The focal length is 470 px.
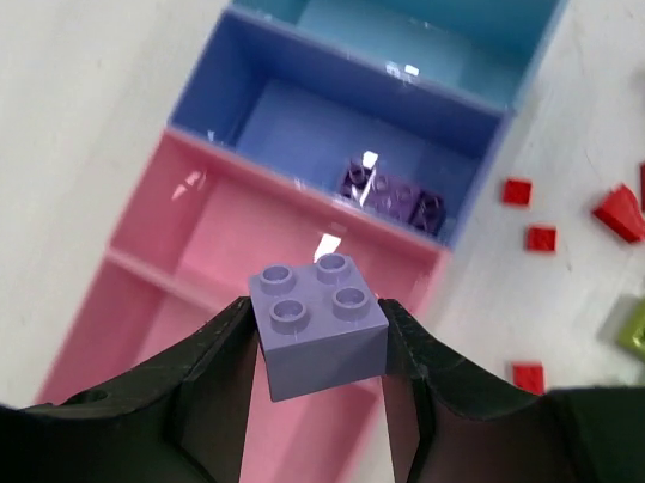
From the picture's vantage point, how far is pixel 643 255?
27.6 cm

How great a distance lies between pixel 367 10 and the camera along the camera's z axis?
1.061 feet

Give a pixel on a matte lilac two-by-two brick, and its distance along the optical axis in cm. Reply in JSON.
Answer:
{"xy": [311, 321], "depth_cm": 12.4}

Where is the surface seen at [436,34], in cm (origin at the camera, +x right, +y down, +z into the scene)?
(7.6, -13.8, 31.4)

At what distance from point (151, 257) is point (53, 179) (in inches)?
4.71

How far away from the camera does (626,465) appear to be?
2.9cm

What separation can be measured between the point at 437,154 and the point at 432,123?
0.096 ft

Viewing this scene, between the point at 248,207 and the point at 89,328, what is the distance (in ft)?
0.40

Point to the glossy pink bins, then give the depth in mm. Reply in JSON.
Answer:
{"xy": [248, 221], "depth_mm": 314}

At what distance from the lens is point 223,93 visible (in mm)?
290

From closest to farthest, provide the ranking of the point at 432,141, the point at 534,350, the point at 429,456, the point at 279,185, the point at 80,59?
1. the point at 429,456
2. the point at 279,185
3. the point at 534,350
4. the point at 432,141
5. the point at 80,59

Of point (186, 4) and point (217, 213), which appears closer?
point (217, 213)

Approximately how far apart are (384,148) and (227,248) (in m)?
0.12

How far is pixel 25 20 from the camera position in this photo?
14.42 inches

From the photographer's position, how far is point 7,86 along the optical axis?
36.1 centimetres

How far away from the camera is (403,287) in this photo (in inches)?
11.52

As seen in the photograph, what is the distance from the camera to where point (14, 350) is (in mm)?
330

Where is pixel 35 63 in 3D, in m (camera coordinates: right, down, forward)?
(-0.216, -0.134, 0.360)

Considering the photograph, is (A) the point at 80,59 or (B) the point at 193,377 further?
(A) the point at 80,59
